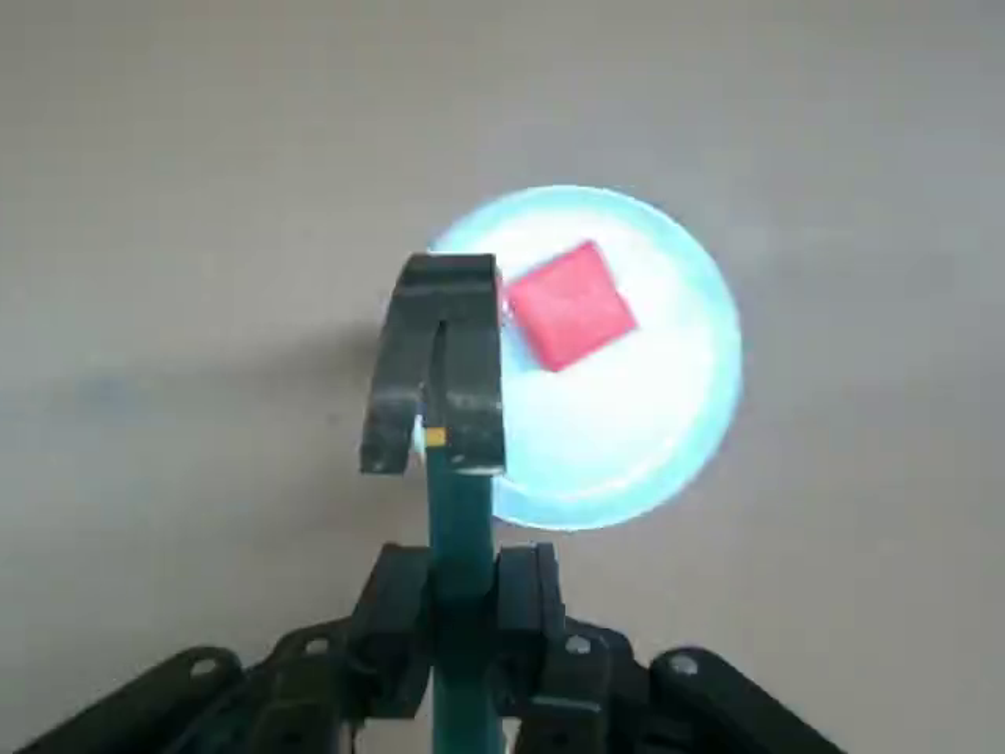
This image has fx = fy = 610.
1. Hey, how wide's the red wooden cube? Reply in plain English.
Looks like 50 millimetres.
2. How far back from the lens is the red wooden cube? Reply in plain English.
About 287 millimetres from the camera.
